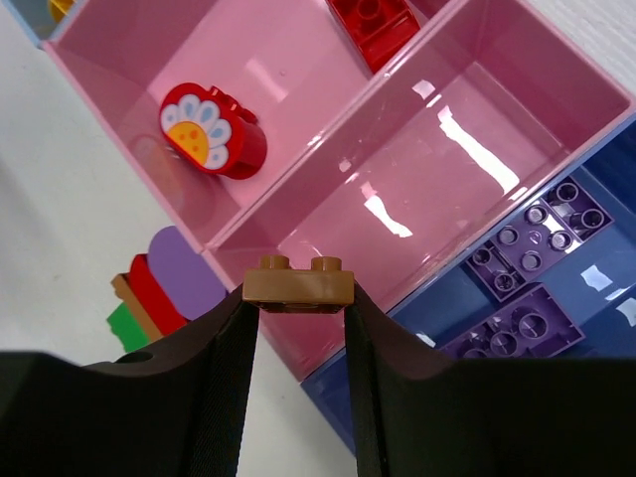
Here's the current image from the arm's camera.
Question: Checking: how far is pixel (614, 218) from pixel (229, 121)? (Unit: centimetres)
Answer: 21.0 centimeters.

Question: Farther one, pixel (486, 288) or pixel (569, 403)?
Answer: Pixel (486, 288).

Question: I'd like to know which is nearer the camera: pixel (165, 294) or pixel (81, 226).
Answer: Pixel (165, 294).

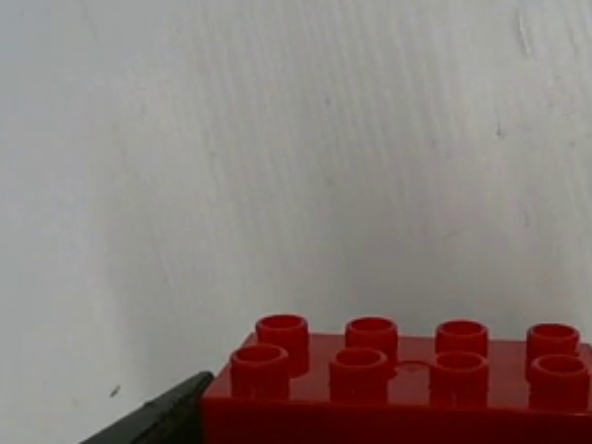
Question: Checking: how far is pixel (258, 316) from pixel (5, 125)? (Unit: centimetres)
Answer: 9.5 centimeters.

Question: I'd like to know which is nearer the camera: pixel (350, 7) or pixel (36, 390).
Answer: Pixel (350, 7).

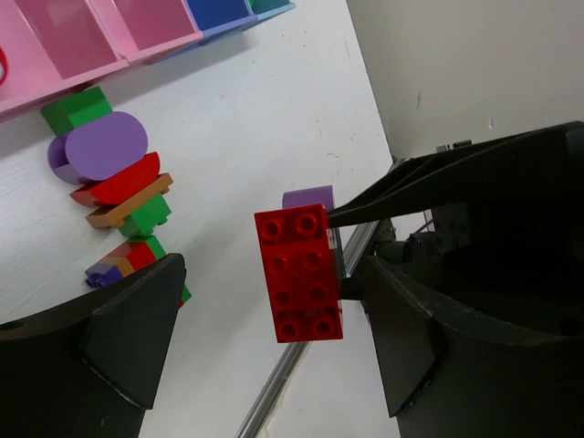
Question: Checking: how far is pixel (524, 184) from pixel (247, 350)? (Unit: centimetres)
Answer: 34.3 centimeters.

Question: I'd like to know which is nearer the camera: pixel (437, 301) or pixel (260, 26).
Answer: Pixel (437, 301).

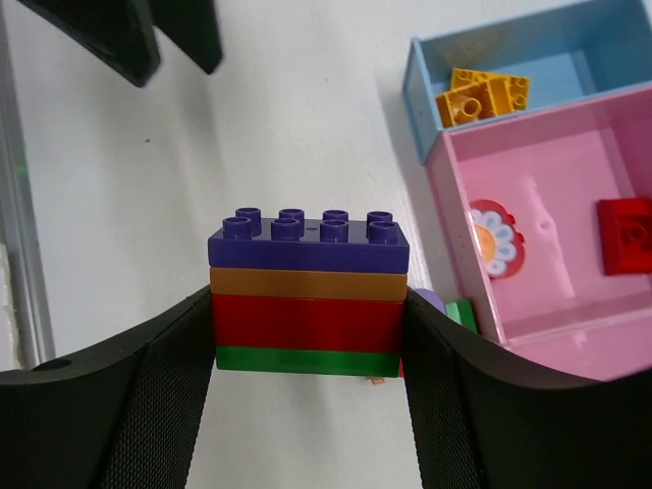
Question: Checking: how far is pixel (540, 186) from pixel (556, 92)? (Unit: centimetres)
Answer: 8.8 centimeters.

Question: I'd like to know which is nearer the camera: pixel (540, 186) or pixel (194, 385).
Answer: Pixel (194, 385).

